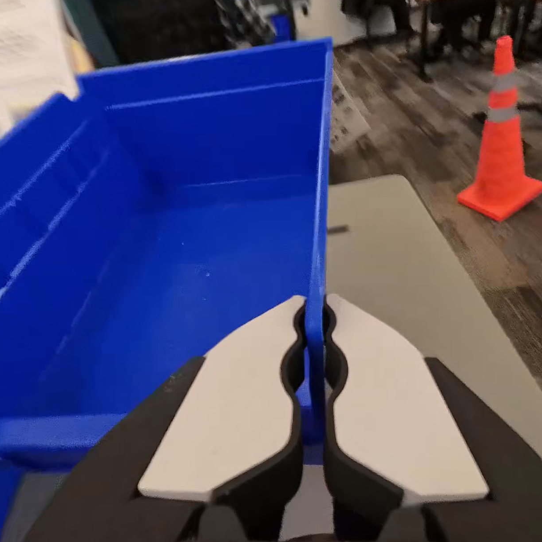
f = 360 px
**Question:** Camera distance of pixel <159, 376>? Tell me briefly.
**Answer:** Maybe 22.7 cm.

**Question:** Give me the range from the camera to pixel <514, 294>. Answer in a sentence.
**Answer:** I'd estimate 129.1 cm.

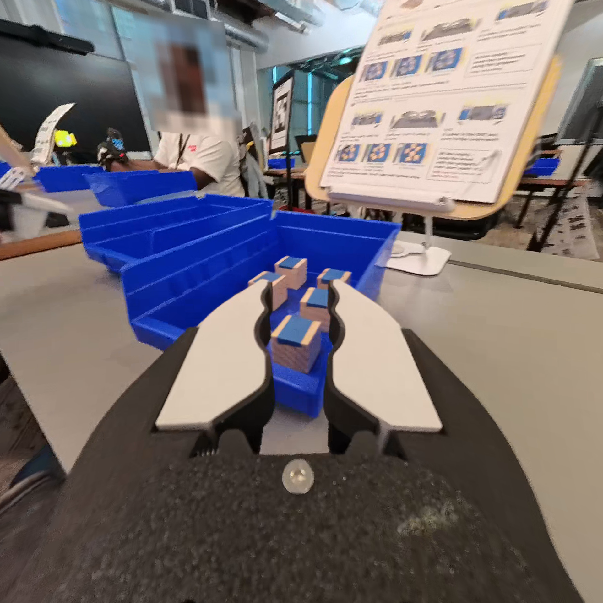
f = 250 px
**Question:** Camera distance of pixel <576, 497>? Tell me briefly.
**Answer:** Maybe 16.5 cm.

**Question:** Give me the range from the camera to pixel <57, 365>. Answer in a sentence.
**Answer:** I'd estimate 26.8 cm.

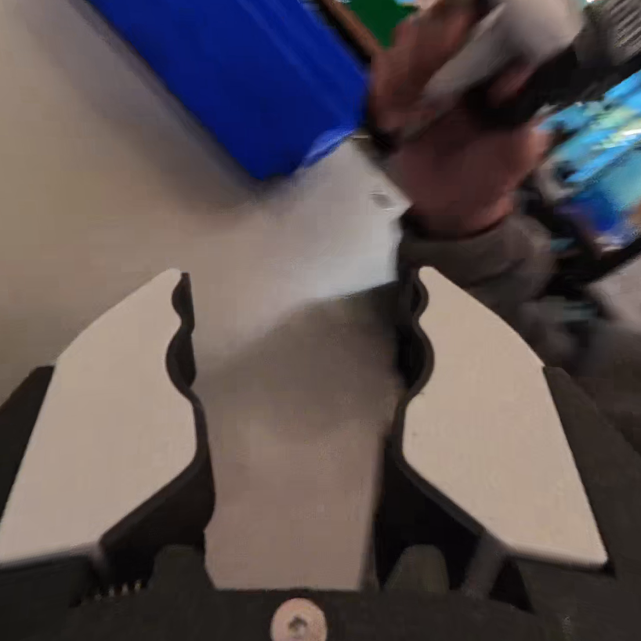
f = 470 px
**Question:** Camera distance of pixel <318, 157>? Tell me briefly.
**Answer:** Maybe 47.0 cm.

**Question:** Give me the range from the camera to pixel <637, 216>. Answer in a sentence.
**Answer:** I'd estimate 250.1 cm.

